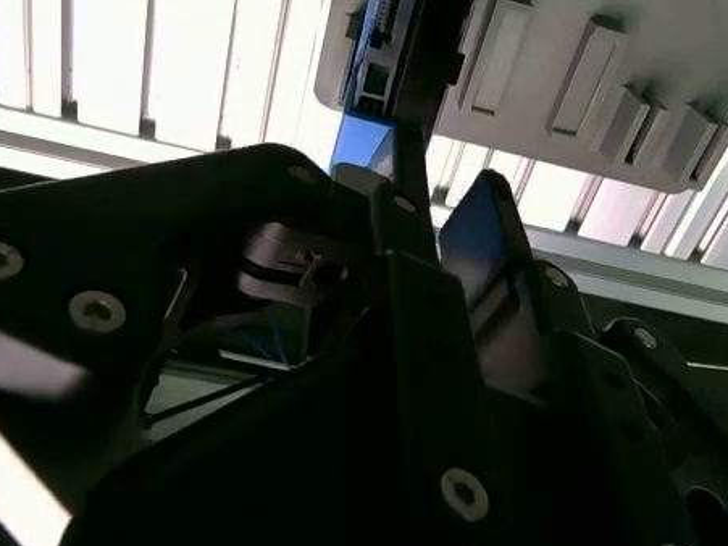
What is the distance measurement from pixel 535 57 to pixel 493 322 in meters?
0.21

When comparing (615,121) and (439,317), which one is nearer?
(439,317)

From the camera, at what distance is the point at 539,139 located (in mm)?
320

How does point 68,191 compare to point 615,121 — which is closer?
point 68,191

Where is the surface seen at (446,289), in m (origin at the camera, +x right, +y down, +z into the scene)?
(0.013, 0.003, 0.097)

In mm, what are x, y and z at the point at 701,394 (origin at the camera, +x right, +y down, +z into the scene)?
(58, 21, 108)

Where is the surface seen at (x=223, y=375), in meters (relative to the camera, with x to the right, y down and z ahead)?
(-0.298, 0.218, 1.400)

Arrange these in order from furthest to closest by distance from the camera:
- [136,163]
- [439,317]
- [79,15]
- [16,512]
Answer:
1. [136,163]
2. [79,15]
3. [439,317]
4. [16,512]

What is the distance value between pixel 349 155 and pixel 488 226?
0.150ft

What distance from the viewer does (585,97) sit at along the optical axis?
29.8cm

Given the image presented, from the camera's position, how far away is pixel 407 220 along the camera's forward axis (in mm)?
115

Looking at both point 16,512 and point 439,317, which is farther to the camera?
point 439,317

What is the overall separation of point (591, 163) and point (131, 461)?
30.5 cm

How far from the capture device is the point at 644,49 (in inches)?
11.49

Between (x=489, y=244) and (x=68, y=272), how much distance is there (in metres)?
0.09

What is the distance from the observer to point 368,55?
0.511 feet

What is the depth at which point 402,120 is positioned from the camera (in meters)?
0.16

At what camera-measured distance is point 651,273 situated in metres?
0.38

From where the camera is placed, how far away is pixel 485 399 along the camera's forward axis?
0.08 meters

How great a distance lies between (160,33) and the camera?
0.30 m

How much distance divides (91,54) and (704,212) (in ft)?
1.10

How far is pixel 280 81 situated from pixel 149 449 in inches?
10.74

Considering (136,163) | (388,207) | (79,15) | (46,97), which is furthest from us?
(136,163)
